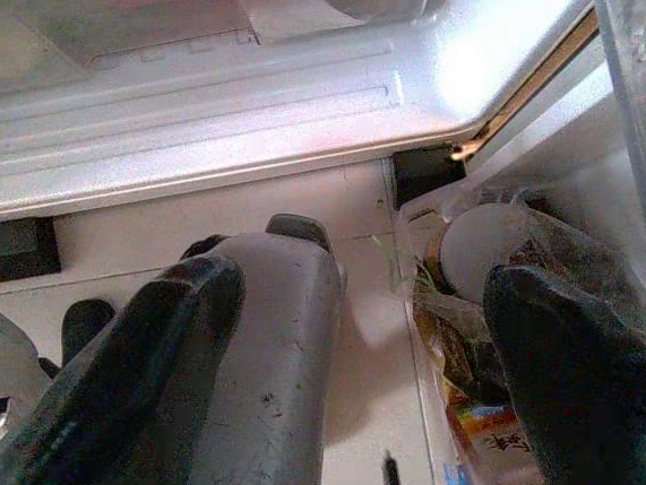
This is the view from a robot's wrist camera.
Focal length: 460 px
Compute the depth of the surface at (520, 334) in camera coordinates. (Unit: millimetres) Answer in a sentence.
Relative to the camera, the surface at (520, 334) sits at a depth of 87 millimetres.

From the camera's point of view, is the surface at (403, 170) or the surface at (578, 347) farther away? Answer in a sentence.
Looking at the surface at (578, 347) and the surface at (403, 170), the one further back is the surface at (403, 170).

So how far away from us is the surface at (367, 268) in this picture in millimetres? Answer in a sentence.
From the viewpoint of this photo, the surface at (367, 268) is 557 millimetres away.

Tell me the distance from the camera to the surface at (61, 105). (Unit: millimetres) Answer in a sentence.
The estimated depth of the surface at (61, 105) from the camera is 450 millimetres.

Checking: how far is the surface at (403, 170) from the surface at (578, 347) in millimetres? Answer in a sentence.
The segment joining the surface at (403, 170) and the surface at (578, 347) has a length of 458 millimetres.

